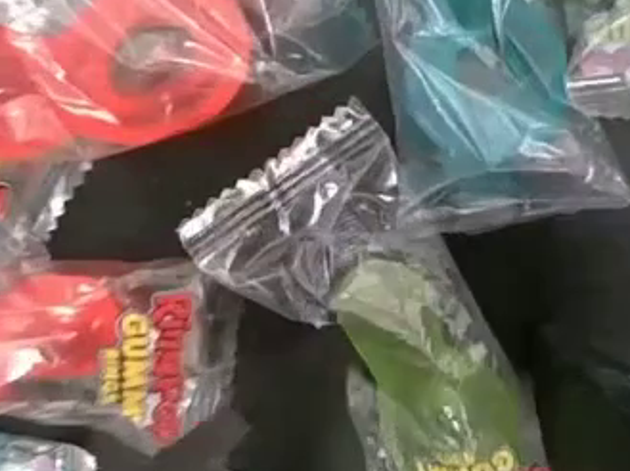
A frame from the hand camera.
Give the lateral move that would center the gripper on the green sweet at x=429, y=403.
left: 0.003m

